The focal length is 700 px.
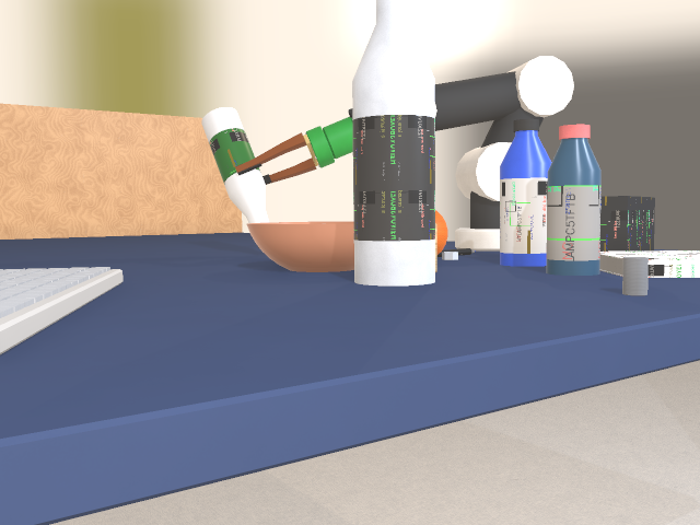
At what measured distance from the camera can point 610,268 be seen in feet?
2.364

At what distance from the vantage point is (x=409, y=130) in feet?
2.008

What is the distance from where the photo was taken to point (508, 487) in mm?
2017

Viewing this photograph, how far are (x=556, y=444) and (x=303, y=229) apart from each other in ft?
6.328

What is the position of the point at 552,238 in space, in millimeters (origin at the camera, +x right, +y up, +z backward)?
(205, 24, -707)

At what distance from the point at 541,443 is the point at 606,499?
18.41 inches

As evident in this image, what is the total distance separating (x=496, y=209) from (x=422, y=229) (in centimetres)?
54.1

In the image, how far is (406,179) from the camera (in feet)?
2.016

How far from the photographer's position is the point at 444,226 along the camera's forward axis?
2.944 ft

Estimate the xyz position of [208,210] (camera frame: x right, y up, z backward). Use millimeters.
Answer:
(-457, 168, -2256)

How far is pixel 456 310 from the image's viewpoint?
0.468m

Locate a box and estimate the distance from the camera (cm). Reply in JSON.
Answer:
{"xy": [627, 223], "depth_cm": 81.7}

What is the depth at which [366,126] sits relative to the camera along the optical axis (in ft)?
2.033

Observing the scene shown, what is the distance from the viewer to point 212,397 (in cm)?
25.4

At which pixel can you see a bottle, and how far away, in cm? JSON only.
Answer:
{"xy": [233, 155], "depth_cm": 107.8}

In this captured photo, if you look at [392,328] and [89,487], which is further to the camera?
[392,328]

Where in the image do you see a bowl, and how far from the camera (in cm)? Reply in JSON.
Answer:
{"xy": [307, 244], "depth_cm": 73.1}

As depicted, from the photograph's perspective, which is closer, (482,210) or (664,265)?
(664,265)

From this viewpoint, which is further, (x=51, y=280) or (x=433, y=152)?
(x=433, y=152)

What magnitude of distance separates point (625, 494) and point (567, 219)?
1.539m
